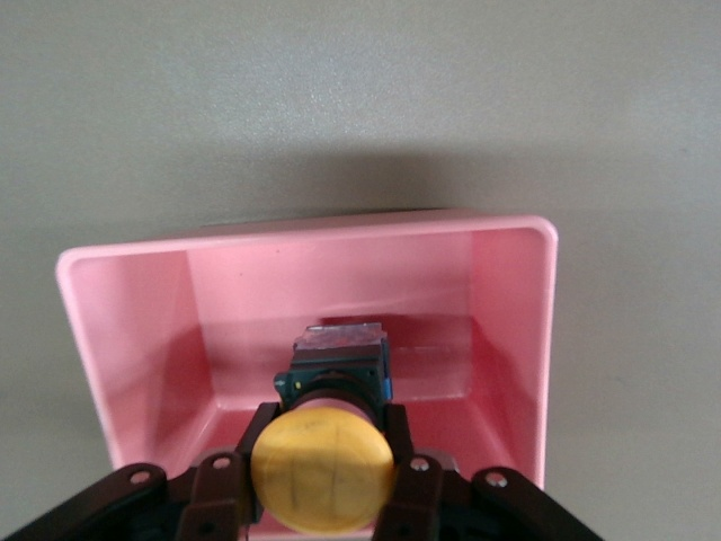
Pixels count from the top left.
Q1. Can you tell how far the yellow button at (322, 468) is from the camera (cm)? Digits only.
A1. 11.2

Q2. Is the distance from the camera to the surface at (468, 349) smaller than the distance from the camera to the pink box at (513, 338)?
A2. no

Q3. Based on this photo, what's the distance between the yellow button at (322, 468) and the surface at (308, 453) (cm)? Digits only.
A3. 0.5

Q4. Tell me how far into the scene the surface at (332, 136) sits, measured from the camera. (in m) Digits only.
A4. 0.183

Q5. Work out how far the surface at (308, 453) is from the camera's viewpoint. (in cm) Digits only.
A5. 11.2

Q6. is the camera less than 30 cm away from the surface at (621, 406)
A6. yes

